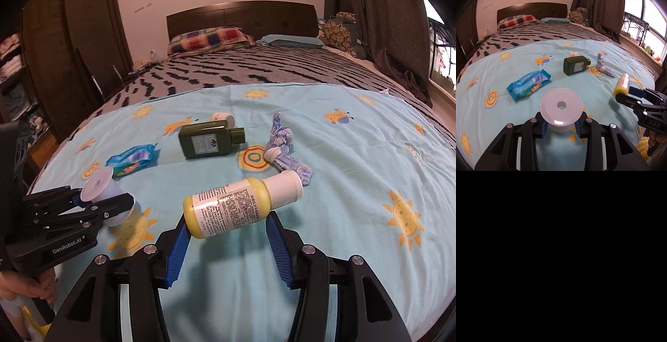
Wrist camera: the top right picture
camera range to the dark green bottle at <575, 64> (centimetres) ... 19
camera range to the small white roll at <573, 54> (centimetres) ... 23
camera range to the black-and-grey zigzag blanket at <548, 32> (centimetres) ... 53
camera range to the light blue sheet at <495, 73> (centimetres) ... 19
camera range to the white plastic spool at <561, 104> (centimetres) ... 9
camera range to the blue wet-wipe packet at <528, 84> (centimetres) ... 16
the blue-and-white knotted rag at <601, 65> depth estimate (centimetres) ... 22
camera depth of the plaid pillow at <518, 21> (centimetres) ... 82
